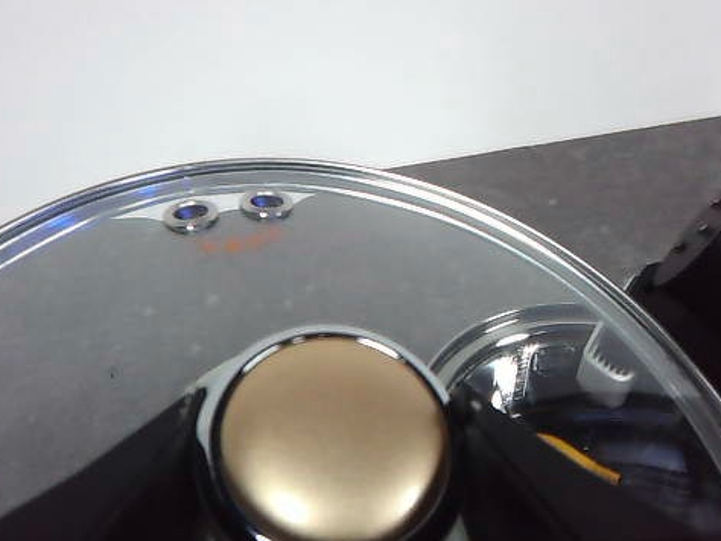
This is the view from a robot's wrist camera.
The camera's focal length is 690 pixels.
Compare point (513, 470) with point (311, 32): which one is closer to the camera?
Point (513, 470).
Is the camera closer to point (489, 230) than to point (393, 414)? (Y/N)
N.
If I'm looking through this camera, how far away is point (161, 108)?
Approx. 78.3 centimeters.
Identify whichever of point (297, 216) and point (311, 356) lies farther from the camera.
Point (297, 216).
